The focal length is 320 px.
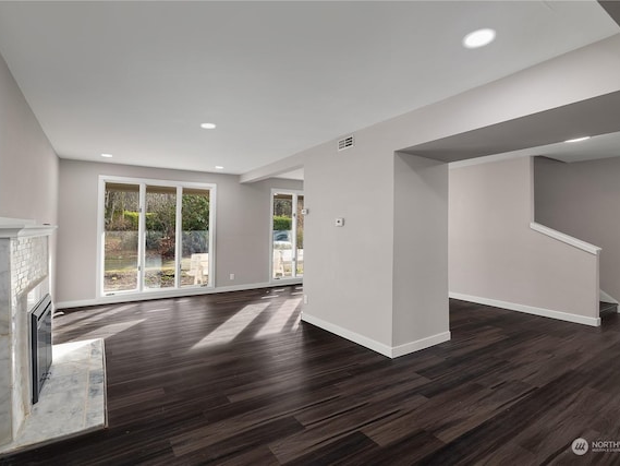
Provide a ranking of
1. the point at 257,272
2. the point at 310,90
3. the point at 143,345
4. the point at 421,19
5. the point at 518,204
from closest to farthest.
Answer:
the point at 421,19 → the point at 310,90 → the point at 143,345 → the point at 518,204 → the point at 257,272

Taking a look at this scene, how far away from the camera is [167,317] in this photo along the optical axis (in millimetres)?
5004

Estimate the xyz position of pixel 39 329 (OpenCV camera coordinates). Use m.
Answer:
(-2.28, 0.81, 2.65)

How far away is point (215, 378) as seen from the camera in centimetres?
299

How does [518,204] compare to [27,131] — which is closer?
[27,131]

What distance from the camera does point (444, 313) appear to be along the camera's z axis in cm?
405

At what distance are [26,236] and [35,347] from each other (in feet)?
2.88

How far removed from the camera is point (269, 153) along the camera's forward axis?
5.14 metres

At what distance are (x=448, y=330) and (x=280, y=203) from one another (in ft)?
16.3

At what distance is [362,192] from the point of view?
3890 mm

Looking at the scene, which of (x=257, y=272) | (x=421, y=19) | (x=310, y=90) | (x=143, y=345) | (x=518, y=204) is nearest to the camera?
(x=421, y=19)

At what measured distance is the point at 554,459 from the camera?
1.97 metres

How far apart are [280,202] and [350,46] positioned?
19.4ft

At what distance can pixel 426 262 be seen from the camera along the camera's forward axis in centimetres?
385

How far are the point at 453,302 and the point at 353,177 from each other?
3623 millimetres

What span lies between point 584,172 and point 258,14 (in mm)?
6873

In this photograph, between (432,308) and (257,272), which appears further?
(257,272)

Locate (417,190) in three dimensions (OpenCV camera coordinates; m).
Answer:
(1.24, -0.49, 3.73)

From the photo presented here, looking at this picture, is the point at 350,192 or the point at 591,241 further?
the point at 591,241

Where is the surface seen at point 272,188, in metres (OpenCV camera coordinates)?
(-0.90, -1.08, 7.71)

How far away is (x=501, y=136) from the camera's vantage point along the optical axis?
302 cm

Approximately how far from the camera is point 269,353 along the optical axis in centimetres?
359

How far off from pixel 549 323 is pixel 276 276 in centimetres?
534
